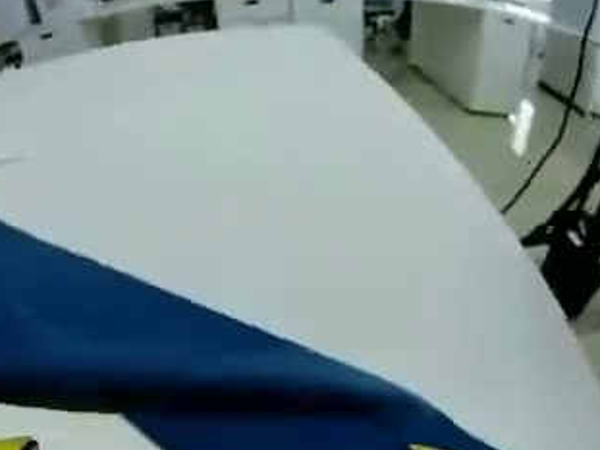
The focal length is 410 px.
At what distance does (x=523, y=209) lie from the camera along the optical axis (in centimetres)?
176.1

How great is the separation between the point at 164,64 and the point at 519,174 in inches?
77.76

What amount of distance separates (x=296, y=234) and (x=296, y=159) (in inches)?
4.27

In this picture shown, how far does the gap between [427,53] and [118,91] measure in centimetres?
298.4

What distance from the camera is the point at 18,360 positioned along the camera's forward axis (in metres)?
0.171

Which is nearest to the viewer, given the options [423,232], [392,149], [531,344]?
[531,344]

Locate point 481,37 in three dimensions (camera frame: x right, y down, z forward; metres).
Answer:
(1.214, -1.190, 2.258)

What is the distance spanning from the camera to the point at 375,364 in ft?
0.645

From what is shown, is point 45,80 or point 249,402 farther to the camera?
point 45,80

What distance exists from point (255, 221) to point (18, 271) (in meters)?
0.174

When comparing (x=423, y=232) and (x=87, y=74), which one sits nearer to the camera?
(x=423, y=232)

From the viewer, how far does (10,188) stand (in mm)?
336

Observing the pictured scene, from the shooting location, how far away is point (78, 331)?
19.6 centimetres

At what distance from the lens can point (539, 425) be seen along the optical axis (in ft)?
0.539

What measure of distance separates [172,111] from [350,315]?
1.188 feet

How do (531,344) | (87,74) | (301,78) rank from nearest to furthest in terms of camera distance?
(531,344)
(301,78)
(87,74)

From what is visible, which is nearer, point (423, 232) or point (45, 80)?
point (423, 232)

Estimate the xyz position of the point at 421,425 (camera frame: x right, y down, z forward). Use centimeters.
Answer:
(5.8, 8.7, 16.3)

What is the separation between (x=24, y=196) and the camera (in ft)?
1.061

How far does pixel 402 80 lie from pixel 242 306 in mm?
3266

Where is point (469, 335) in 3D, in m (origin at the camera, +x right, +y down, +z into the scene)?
(0.098, 0.058, 0.212)

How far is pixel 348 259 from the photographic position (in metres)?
0.259

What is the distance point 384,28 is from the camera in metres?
3.963
